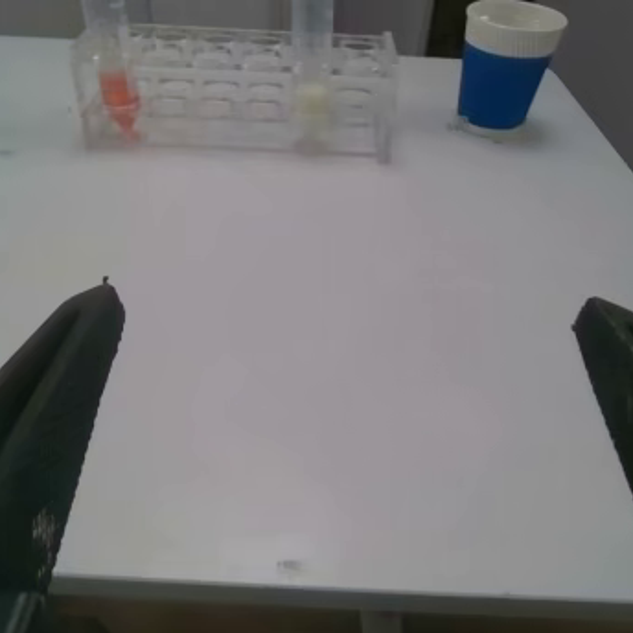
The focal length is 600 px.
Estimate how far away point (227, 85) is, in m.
0.45
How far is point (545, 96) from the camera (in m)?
0.57
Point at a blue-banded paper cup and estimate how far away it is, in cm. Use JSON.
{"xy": [497, 107], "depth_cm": 49.0}
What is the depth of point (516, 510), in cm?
25.2
